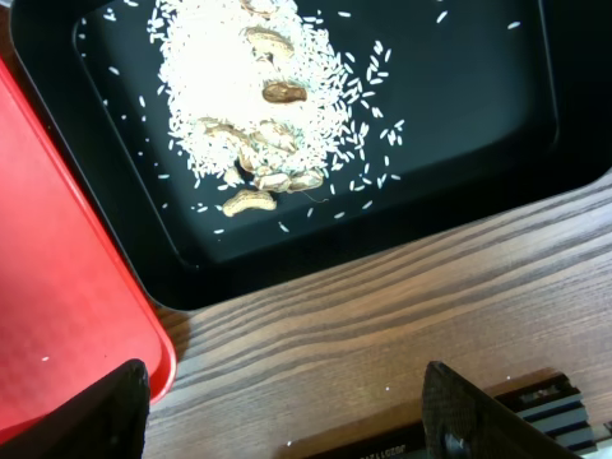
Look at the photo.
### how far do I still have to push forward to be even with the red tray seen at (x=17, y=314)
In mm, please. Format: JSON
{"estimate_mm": 172}

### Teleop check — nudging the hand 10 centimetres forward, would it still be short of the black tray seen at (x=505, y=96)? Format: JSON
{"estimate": true}

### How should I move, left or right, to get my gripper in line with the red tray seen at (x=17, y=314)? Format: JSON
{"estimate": "left"}

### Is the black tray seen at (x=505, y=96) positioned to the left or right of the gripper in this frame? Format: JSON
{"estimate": "right"}

